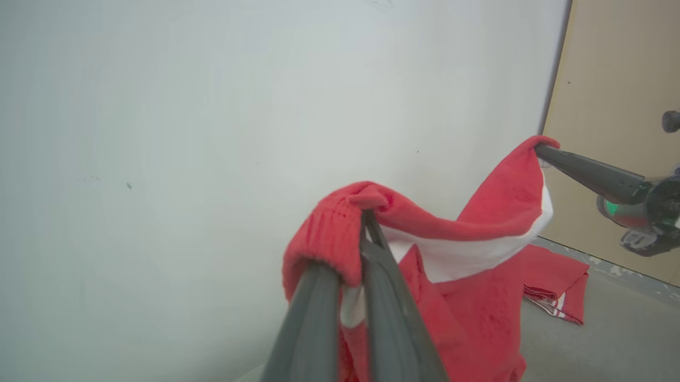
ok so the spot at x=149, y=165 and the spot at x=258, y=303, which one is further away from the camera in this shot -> the spot at x=258, y=303
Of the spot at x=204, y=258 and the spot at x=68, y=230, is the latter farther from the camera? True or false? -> false
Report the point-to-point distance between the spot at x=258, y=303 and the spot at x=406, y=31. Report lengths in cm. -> 61.7 cm
